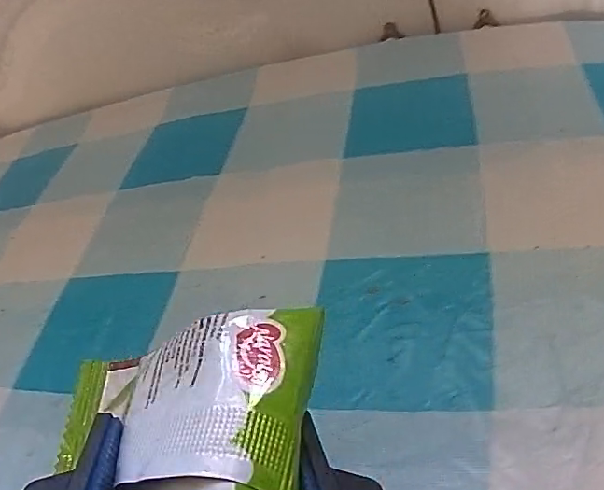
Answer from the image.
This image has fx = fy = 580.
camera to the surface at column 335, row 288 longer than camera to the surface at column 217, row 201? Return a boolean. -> False
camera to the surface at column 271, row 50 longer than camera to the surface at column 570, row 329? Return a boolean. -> True
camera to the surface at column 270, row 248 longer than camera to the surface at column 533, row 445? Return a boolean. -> True
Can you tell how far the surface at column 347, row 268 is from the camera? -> Approximately 191 mm
